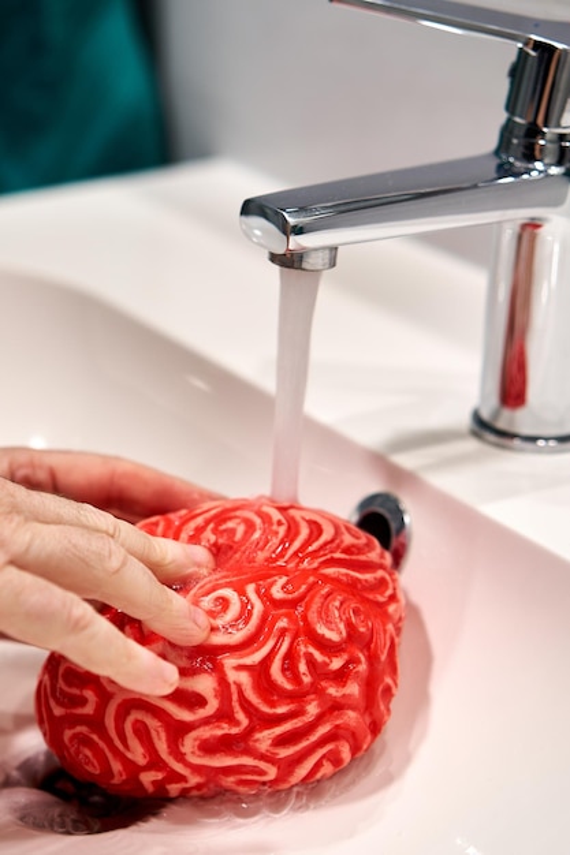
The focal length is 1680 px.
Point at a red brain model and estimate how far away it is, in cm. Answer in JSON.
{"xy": [250, 664], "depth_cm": 58.8}
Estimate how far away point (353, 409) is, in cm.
75.6
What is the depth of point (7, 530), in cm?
54.3
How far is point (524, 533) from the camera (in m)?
0.663
